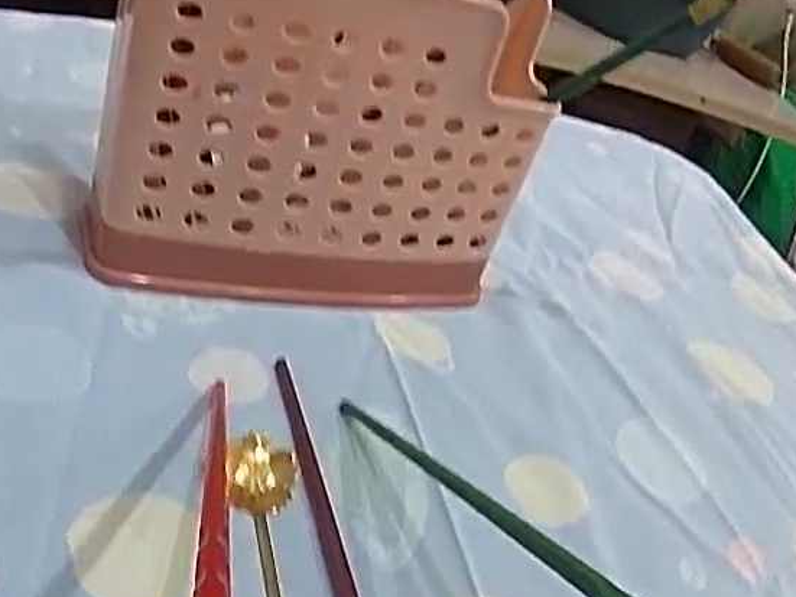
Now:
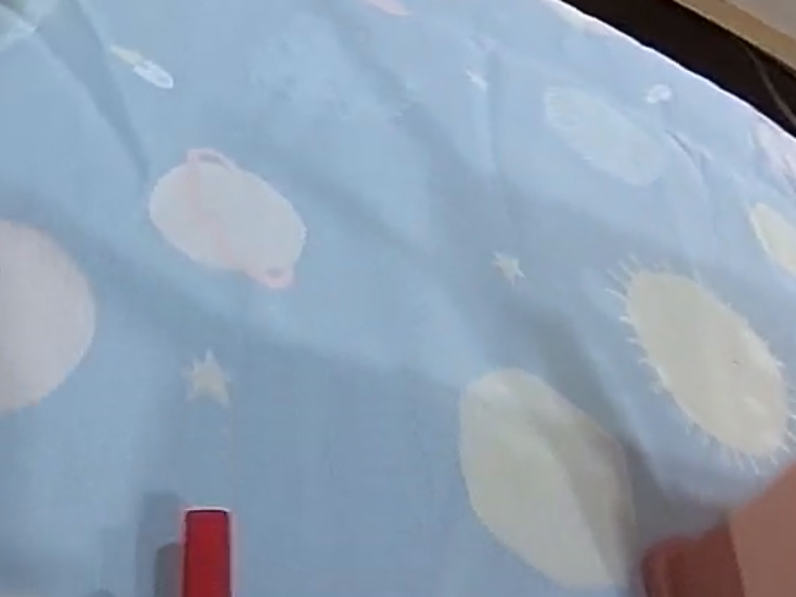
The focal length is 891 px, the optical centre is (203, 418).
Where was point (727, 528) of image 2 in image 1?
[97, 180]
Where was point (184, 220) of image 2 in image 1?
out of view
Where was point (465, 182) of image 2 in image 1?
[4, 111]
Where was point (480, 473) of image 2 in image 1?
out of view
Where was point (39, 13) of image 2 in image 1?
out of view
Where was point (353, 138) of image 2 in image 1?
out of view
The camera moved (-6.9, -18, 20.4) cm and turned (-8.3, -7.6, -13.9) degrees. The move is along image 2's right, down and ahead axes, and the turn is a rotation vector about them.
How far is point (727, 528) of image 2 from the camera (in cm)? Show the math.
Match in image 1: (97, 180)
Lens distortion: too large to triangulate
Estimated depth ≈ 15.3 cm
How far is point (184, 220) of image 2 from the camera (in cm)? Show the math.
Match in image 1: out of view, so can't triangulate
Estimated depth ≈ 18.7 cm
